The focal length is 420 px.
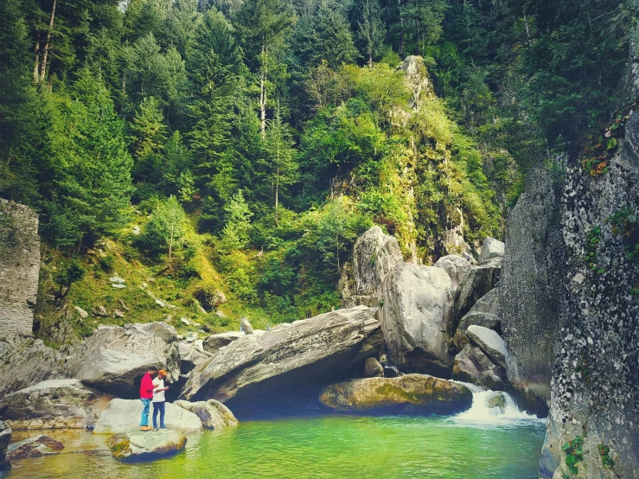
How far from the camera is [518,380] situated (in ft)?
46.4

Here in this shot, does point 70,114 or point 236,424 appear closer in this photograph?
point 236,424

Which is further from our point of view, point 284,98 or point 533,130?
point 284,98

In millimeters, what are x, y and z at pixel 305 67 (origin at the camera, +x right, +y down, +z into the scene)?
(-1515, -18886, 45469)

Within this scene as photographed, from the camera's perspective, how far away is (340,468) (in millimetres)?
9445

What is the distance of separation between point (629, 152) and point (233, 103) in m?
38.1

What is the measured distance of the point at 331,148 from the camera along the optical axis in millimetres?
35312

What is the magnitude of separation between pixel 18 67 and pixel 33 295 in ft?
57.0

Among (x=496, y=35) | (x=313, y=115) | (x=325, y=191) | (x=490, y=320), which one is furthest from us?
(x=313, y=115)

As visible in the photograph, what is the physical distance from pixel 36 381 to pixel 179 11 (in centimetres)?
6307

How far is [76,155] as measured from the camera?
88.8 feet

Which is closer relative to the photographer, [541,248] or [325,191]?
[541,248]

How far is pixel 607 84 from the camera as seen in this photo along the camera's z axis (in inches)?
440

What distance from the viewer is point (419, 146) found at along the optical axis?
37.2m

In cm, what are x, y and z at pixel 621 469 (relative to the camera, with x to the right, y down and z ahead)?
(449, 341, 618)

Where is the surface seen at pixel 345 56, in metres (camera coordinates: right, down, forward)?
(2.77, -19.53, 44.34)

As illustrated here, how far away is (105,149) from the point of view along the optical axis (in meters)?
28.3

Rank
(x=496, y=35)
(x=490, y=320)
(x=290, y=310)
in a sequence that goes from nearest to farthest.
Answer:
(x=490, y=320)
(x=496, y=35)
(x=290, y=310)

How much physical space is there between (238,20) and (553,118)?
151 ft

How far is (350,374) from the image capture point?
18.0 metres

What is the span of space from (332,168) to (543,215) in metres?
24.1

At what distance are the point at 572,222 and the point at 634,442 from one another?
3.81 metres

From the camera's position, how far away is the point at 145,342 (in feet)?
55.6
